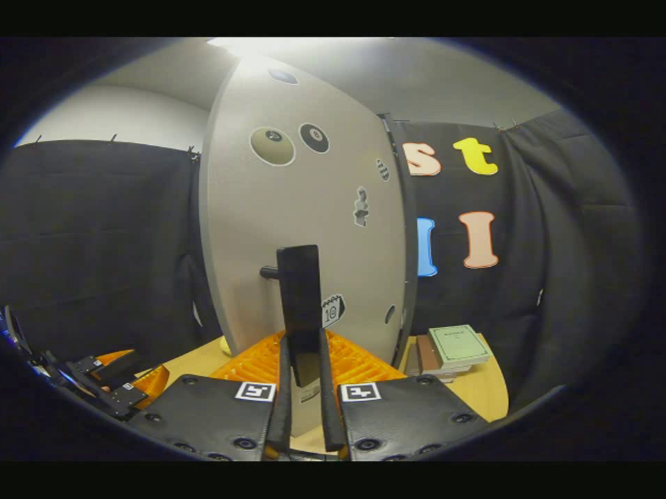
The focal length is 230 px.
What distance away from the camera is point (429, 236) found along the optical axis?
0.89 m

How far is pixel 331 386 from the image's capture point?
0.256 feet

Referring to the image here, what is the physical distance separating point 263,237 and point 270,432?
0.13 m

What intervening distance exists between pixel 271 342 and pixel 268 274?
0.05m

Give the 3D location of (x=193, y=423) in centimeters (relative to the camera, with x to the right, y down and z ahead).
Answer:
(-4.1, 6.1, 3.9)

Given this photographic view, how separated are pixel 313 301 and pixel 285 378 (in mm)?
59

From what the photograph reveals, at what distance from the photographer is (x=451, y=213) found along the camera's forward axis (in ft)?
2.84

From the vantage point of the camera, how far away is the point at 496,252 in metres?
0.82

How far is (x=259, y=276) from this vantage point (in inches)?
5.76

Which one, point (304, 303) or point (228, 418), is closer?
point (228, 418)

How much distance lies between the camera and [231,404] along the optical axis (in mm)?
55

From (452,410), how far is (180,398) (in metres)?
0.10

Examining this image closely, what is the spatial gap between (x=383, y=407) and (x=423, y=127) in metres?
1.16

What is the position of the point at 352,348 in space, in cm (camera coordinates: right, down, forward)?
(1.3, 6.2, 11.6)

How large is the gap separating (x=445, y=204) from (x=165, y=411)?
1.03 m

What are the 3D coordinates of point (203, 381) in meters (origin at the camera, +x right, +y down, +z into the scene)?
(-0.050, 0.060, 0.065)

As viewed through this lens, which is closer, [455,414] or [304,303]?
[455,414]

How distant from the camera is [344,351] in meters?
0.11

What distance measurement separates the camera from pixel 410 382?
75mm

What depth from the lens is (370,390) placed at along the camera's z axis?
7.1 centimetres
